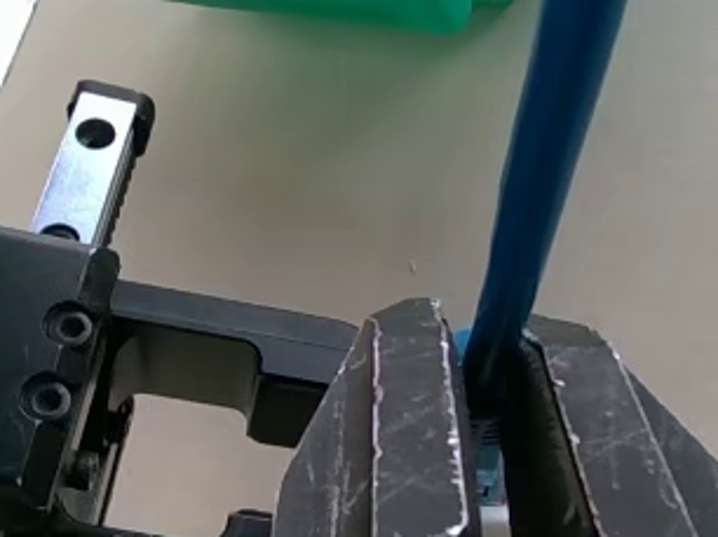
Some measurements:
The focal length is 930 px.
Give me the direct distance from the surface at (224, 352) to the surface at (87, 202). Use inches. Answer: 1.2
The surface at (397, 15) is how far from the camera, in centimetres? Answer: 18.3
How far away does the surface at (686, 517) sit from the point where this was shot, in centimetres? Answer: 6.6
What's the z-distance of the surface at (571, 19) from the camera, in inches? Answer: 2.6
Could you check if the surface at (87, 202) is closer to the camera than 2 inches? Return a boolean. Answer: false
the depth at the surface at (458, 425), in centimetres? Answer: 7.3
